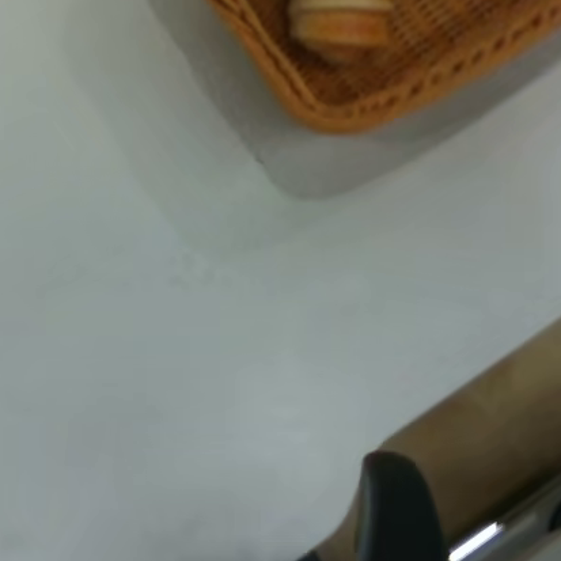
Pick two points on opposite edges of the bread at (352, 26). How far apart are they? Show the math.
Real size ≈ 5.5 cm
Endpoints: (290, 26), (387, 26)
Size in pixels = 387 - 290 = 97 px
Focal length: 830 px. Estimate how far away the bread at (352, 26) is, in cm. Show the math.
Distance = focal length × real size / size in pixels = 830 × 5.5 / 97 = 47.1 cm
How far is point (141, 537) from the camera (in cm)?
45.6
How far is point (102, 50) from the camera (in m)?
0.52
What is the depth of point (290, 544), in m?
0.45
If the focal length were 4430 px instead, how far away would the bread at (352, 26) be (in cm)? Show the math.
Distance = focal length × real size / size in pixels = 4430 × 5.5 / 97 = 251.2 cm
